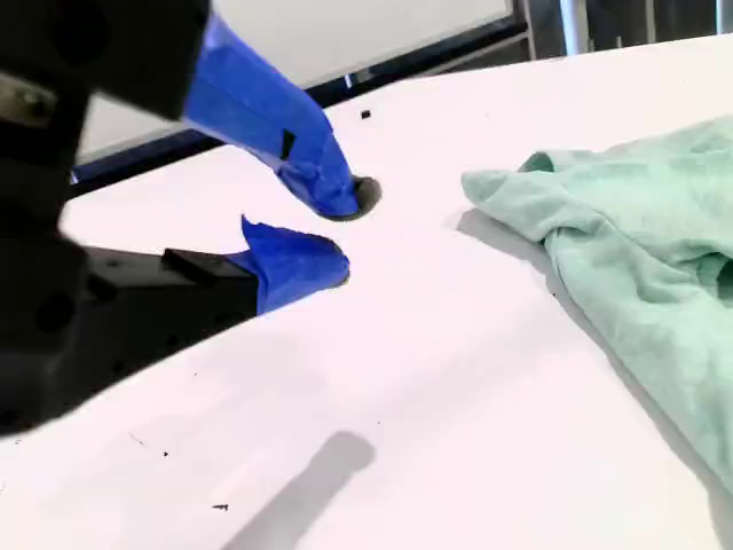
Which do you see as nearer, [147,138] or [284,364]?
[284,364]

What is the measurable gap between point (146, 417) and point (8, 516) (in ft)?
0.147

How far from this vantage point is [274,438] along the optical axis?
0.484 feet

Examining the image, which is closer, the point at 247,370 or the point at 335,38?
the point at 247,370

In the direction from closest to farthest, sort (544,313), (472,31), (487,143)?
(544,313) < (487,143) < (472,31)

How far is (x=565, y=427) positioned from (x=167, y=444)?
12.2 cm

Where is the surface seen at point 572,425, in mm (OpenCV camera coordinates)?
(44, 43, 121)

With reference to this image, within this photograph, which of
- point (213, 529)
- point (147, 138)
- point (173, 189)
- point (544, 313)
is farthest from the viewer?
point (147, 138)

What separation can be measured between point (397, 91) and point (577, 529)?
0.934 meters

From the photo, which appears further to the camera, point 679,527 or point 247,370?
point 247,370

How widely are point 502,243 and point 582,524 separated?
0.460 ft

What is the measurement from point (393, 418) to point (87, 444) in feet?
0.367

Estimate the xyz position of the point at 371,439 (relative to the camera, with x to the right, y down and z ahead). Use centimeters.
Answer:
(-0.6, 5.3, 13.6)

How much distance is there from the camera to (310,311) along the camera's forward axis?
0.708 ft

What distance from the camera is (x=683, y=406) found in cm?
10.8

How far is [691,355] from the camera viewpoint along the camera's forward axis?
0.114 metres

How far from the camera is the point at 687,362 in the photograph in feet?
0.370

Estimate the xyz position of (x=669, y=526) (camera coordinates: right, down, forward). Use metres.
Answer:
(0.052, 0.054, 0.094)

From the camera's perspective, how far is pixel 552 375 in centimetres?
13.8

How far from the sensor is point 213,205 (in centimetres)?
46.4

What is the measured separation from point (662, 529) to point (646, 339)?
0.047 m

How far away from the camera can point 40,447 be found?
180 mm

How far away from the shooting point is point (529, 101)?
492 millimetres
